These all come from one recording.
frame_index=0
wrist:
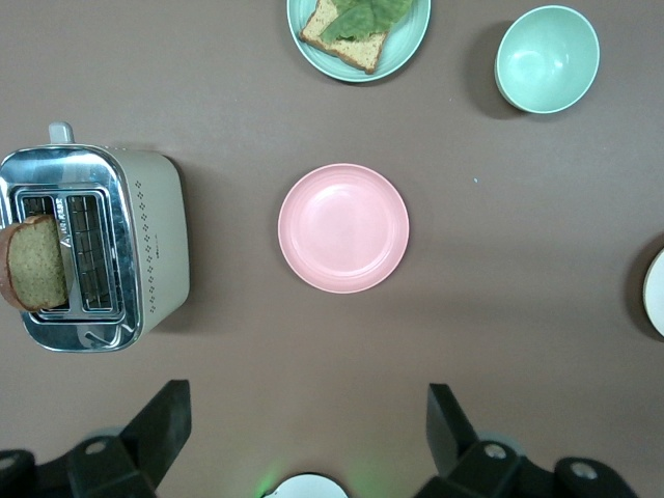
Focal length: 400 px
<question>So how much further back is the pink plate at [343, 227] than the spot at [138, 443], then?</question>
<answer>51.3 cm.</answer>
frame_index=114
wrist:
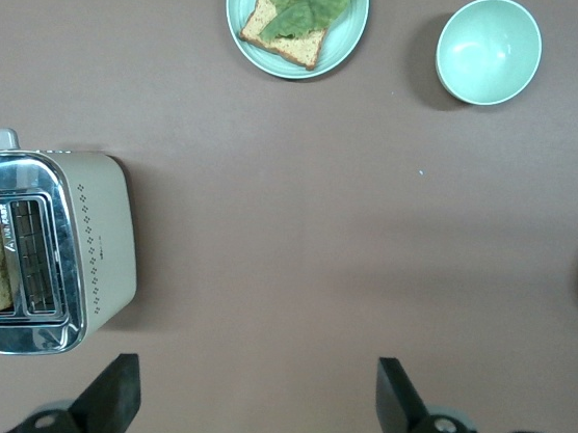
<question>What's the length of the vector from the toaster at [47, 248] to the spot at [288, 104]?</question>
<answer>37.6 cm.</answer>
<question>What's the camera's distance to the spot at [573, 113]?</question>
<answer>59.1 cm.</answer>
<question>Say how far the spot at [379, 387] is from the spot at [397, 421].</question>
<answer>2.4 cm.</answer>
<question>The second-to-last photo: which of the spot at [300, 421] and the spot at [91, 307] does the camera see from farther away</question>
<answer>The spot at [300, 421].</answer>
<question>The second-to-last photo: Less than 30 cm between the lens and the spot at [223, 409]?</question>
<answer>No.</answer>
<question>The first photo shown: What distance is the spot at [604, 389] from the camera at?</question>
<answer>66.8 cm.</answer>
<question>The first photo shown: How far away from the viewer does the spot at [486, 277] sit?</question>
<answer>63.9 cm.</answer>
